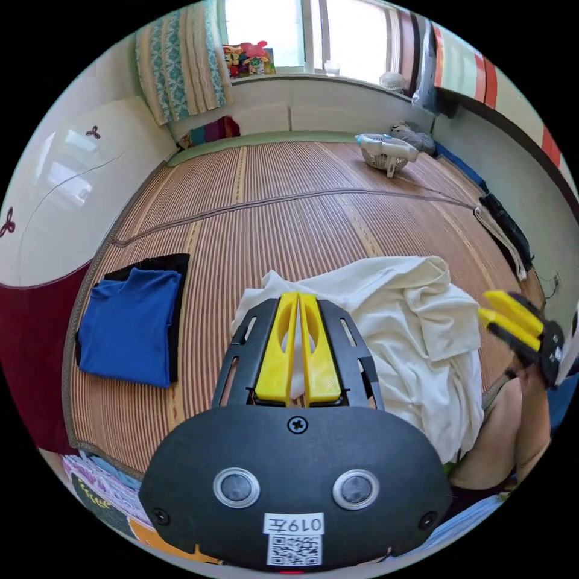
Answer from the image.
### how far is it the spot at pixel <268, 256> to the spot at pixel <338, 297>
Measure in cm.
21.7 cm

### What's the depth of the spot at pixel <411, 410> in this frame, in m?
0.255 m

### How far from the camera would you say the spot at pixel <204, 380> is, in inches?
11.8 in

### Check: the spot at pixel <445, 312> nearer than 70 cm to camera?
Yes

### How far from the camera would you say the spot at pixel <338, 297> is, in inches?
13.6 in

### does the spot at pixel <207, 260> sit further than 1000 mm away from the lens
No

